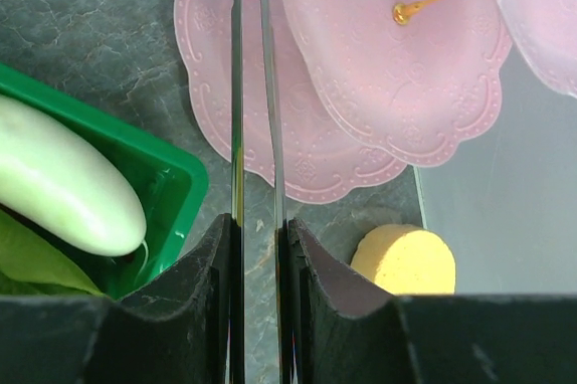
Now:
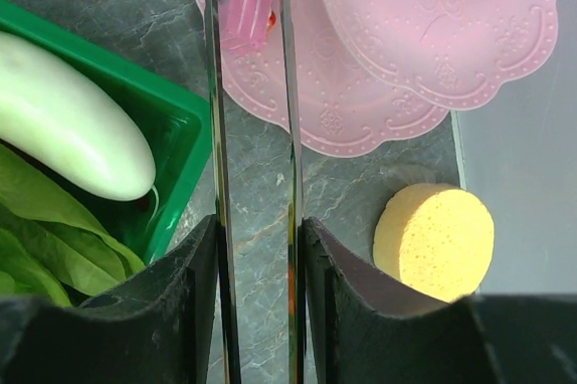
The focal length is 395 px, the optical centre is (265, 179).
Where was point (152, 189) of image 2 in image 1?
[142, 242]
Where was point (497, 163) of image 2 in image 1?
[453, 203]
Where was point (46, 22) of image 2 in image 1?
[43, 86]
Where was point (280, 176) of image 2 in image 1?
[260, 222]
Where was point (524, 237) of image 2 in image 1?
[480, 271]
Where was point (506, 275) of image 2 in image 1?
hidden
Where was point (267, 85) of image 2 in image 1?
[246, 136]
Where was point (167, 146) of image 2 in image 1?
[151, 197]
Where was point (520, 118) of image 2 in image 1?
[472, 163]
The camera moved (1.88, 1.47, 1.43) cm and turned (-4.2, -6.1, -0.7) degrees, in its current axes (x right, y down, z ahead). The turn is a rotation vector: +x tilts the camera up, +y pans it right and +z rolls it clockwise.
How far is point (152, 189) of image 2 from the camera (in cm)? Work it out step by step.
Same point in image 1: (142, 242)
Lens distortion: small
Corrected for the turn = (142, 242) rotated by (4.2, 6.1, 0.7) degrees = (187, 210)
Shift in x = 187 − 152 = 35 px
Pixels from centre = 187 − 265 = -78 px
Depth = (focal length × move right − pixels from centre × move ahead) / shift = (395 × 1.88 − (-78) × 1.43) / 35 = (742.6 − (-111.54)) / 35 = 854.14 / 35 = 24.4 cm
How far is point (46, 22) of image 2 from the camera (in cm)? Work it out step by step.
Same point in image 1: (43, 86)
Lens distortion: small
Corrected for the turn = (43, 86) rotated by (4.2, 6.1, 0.7) degrees = (93, 58)
Shift in x = 93 − 46 = 47 px
Pixels from centre = 93 − 265 = -172 px
Depth = (focal length × move right − pixels from centre × move ahead) / shift = (395 × 1.88 − (-172) × 1.43) / 47 = (742.6 − (-245.96)) / 47 = 988.56 / 47 = 21.0 cm
